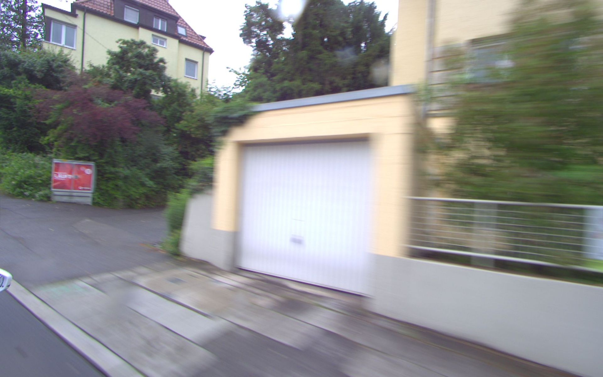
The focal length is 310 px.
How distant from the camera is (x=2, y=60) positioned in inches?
486

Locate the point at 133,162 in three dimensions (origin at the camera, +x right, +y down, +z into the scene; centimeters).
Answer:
(-708, -137, 1291)

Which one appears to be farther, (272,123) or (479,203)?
(272,123)

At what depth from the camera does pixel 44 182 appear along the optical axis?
1011cm

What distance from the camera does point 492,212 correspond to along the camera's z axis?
3427 millimetres

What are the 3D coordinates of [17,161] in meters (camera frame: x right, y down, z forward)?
(-9.30, -1.11, 10.09)

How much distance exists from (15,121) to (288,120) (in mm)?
12618

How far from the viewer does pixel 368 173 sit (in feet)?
13.5

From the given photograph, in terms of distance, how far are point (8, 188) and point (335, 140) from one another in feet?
37.5

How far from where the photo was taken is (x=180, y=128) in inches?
598

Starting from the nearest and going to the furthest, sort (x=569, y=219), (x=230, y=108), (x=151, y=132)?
(x=569, y=219) → (x=230, y=108) → (x=151, y=132)

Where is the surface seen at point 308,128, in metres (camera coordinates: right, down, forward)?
(0.08, -0.92, 4.34)

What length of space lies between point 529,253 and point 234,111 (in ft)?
14.1

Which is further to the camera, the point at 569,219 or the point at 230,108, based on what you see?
the point at 230,108

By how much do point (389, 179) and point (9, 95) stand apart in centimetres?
1483

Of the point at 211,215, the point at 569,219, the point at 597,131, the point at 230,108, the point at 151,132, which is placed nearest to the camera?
the point at 597,131

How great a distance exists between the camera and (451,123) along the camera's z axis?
3.60 metres

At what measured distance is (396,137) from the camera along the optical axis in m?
3.73

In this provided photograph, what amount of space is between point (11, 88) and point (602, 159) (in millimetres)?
17896

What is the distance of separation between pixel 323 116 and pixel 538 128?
2.40 m

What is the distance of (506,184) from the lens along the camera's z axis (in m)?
3.72

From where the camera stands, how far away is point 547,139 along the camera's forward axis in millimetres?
3392
